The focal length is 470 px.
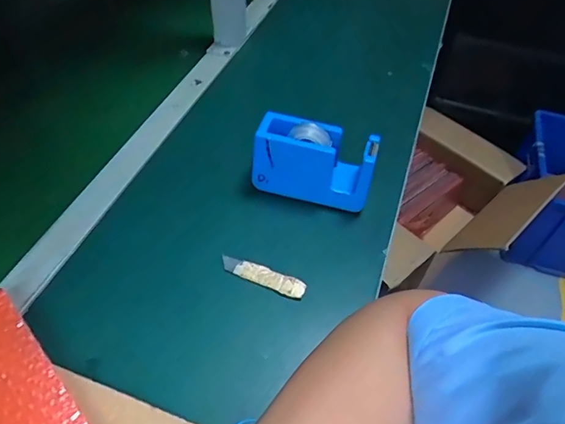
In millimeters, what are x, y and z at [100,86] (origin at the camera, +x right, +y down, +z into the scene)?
(-299, -207, 773)

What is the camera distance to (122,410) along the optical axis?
36.6 centimetres

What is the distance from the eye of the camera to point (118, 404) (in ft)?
1.208

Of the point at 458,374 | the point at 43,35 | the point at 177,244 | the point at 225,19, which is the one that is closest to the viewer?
the point at 458,374

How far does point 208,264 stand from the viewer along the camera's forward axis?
464 millimetres

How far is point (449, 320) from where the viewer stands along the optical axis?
1.071 feet

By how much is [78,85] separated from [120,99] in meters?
0.080

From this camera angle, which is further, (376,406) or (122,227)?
(122,227)

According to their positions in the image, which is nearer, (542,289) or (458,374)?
(458,374)

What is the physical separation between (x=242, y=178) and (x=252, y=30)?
33.7cm

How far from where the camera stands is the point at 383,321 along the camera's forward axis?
0.365 meters

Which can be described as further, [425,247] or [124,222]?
[425,247]

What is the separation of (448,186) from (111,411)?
1.159 metres

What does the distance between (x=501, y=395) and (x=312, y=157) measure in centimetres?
29.2

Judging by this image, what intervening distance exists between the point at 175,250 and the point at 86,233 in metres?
0.096

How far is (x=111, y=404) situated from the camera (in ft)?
1.201

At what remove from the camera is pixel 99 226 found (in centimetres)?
49.2

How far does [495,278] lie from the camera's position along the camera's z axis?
1469 millimetres

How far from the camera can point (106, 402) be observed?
367 mm

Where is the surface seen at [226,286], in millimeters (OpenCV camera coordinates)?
(-55, 72, 454)

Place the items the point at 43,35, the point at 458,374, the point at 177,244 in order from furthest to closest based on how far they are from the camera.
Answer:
the point at 43,35
the point at 177,244
the point at 458,374

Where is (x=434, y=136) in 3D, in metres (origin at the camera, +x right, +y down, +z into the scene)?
(0.455, -0.225, 1.388)

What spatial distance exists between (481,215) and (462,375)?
1.079 meters
